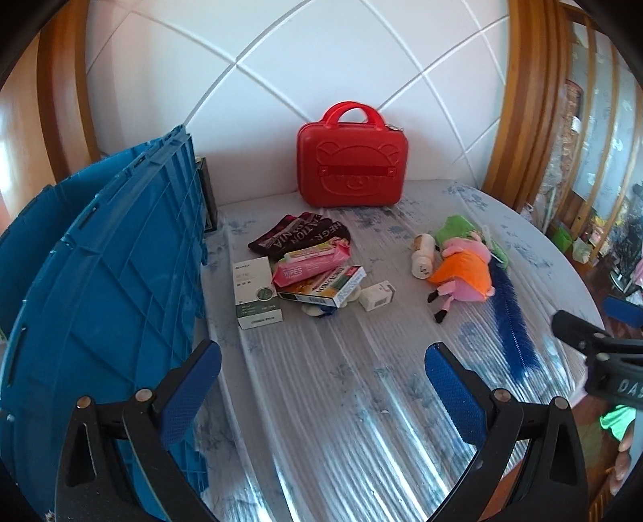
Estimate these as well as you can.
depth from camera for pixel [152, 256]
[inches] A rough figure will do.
8 in
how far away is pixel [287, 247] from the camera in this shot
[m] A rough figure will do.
0.52 m
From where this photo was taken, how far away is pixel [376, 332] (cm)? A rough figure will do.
41 cm
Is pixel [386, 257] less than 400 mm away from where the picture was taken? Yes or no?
No
